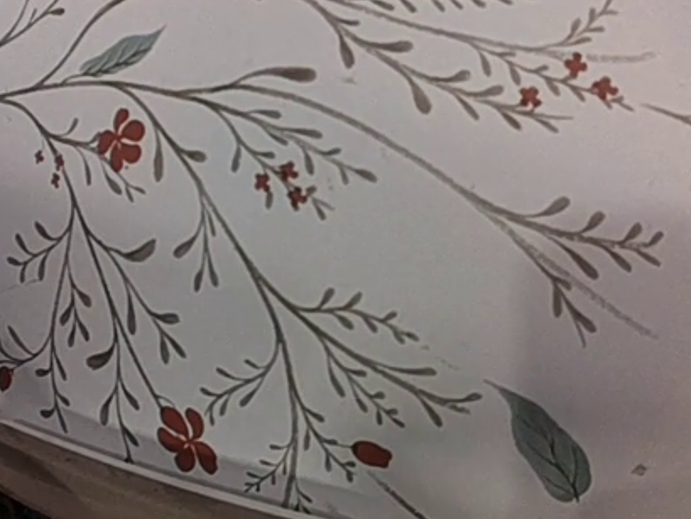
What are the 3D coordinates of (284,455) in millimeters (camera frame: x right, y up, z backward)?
(-13, -42, -120)

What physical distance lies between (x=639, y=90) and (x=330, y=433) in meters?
0.088

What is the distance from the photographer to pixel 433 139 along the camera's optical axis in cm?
10.1

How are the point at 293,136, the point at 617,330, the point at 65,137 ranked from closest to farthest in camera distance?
1. the point at 617,330
2. the point at 293,136
3. the point at 65,137

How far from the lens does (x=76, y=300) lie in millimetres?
142

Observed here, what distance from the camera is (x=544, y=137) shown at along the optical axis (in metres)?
0.094

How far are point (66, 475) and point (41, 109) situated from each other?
0.099m

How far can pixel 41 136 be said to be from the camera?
0.144 metres

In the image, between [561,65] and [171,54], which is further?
[171,54]

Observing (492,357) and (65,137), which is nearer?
(492,357)

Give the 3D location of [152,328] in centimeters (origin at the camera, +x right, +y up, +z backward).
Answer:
(-4.6, -1.6, -13.2)

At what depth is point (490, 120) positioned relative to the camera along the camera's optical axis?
0.318 feet

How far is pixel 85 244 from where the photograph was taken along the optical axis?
13.9cm

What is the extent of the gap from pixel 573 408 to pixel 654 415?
1.5 centimetres

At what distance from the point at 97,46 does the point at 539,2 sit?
107 millimetres

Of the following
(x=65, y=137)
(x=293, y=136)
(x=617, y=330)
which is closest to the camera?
(x=617, y=330)

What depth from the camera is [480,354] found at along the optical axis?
0.101m

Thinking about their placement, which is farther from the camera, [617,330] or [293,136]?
[293,136]

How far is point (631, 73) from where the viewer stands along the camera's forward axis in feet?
0.284

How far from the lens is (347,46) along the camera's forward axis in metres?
0.106

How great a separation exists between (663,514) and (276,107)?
0.360 feet

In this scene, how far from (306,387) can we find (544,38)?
3.21 inches

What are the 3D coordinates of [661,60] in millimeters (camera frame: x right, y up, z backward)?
(53, 35, -84)
